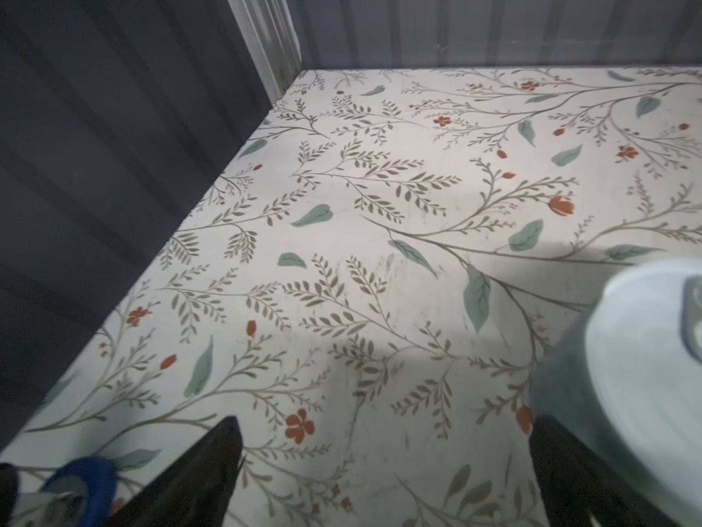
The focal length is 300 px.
| in-plane offset from the gripper's centerline to the pale blue can at column 693, row 388 | right by 0.087 m and up by 0.022 m |
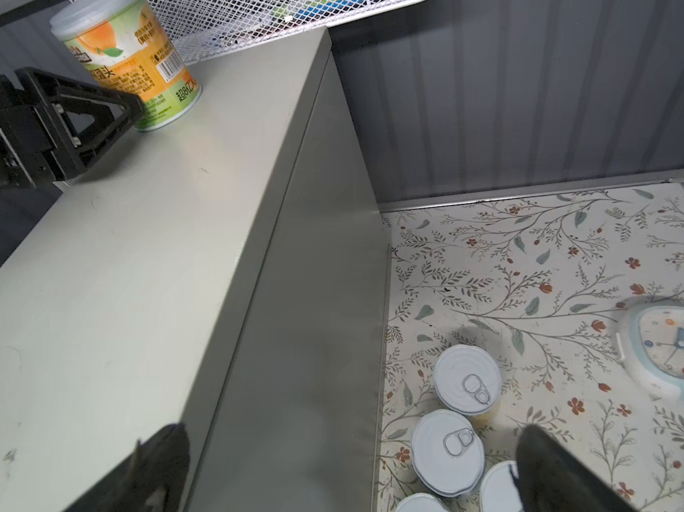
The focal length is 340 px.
| in-plane offset from the gripper's centerline to the orange-and-green can at column 129, row 50 | left by 0.176 m and up by 0.103 m |
